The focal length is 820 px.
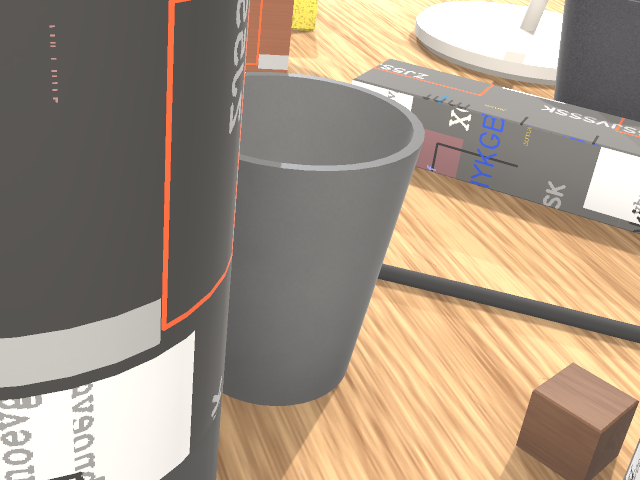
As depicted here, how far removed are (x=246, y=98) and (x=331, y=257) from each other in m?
0.07

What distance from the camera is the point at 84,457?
14.1 cm

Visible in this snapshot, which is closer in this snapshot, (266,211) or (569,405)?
(266,211)

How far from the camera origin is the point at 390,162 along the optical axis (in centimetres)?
20.0

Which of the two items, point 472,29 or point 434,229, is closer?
point 434,229

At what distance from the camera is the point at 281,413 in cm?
23.7

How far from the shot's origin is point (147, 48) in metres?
0.11

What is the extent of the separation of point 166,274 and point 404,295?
174mm

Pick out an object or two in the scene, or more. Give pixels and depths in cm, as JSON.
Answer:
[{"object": "cup", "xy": [310, 229], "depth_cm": 20.2}]

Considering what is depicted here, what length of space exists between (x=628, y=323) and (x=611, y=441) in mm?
75

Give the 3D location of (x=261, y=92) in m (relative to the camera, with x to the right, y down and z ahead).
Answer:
(-0.018, -0.045, 0.249)

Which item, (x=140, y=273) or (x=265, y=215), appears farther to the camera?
(x=265, y=215)

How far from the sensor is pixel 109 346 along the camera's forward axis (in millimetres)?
133

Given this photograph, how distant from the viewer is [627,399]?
0.23 m

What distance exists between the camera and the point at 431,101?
384 millimetres

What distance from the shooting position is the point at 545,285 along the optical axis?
0.32 meters

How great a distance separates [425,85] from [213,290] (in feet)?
0.89

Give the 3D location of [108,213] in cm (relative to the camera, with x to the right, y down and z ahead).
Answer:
(-3.1, -0.4, 12.1)
